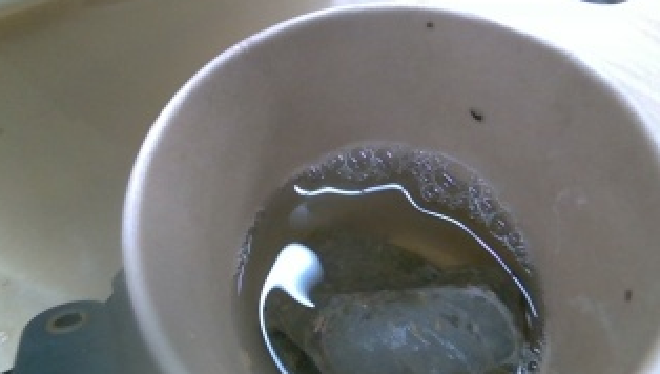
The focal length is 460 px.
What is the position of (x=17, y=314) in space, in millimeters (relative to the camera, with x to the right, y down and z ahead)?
(-117, 48, 170)

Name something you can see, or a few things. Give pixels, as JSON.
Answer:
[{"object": "cup", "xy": [394, 80]}]

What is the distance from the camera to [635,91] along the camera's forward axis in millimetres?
227

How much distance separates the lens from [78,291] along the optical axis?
0.568 ft

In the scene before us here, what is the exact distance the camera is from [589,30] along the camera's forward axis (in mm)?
255

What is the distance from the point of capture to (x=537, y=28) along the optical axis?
257mm

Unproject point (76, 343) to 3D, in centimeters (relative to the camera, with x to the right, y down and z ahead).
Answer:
(-3.3, 2.1, 6.0)

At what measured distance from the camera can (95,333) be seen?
0.062 metres

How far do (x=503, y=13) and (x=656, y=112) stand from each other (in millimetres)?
98

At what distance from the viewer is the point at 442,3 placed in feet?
0.900

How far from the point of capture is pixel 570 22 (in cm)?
26.0

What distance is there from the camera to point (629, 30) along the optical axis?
0.254 metres
